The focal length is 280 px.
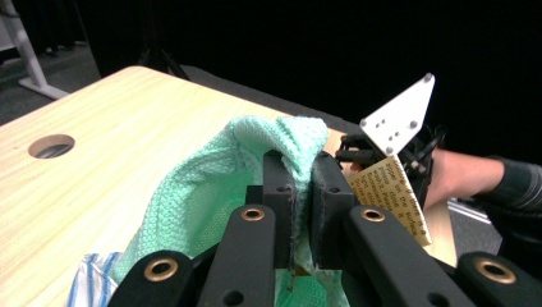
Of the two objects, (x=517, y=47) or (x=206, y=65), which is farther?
(x=206, y=65)

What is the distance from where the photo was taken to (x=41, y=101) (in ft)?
4.783

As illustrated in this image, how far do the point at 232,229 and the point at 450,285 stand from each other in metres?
0.045

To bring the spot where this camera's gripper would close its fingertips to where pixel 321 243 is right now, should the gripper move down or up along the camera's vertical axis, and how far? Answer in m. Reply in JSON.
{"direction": "down", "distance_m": 0.018}

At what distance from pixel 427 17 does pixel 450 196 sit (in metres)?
0.767

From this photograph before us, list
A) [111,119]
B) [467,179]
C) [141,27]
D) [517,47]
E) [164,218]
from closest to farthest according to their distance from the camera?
[164,218], [467,179], [111,119], [517,47], [141,27]

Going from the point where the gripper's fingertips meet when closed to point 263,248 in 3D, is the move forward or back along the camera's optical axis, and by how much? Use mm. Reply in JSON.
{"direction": "back", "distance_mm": 54}

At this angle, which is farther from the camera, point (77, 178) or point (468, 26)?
point (468, 26)

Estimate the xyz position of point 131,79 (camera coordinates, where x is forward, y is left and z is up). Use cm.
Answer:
(51.1, 25.9, 13.7)

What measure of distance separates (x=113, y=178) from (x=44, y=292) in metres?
0.134

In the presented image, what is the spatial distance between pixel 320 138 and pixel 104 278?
246mm

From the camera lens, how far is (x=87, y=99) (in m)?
0.447

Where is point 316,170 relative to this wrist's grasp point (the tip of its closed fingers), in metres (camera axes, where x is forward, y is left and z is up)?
(-0.023, -0.005, 0.002)

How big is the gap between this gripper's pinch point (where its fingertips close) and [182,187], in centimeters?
6.4

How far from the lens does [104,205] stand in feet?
1.001

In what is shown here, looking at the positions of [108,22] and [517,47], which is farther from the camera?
[108,22]

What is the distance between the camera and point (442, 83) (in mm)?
935

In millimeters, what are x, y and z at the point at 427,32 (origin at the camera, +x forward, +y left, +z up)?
(881, -501, 388)

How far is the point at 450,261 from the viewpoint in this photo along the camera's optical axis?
1.062ft

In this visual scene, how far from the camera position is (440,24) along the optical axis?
85.6 cm

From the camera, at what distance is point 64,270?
248mm

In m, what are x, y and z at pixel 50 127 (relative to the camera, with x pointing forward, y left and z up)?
(0.385, 0.309, 0.037)

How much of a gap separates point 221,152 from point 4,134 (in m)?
0.395

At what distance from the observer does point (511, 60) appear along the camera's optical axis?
32.13 inches

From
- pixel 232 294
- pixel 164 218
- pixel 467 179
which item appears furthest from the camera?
pixel 467 179

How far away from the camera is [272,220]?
69mm

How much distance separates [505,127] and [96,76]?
2073mm
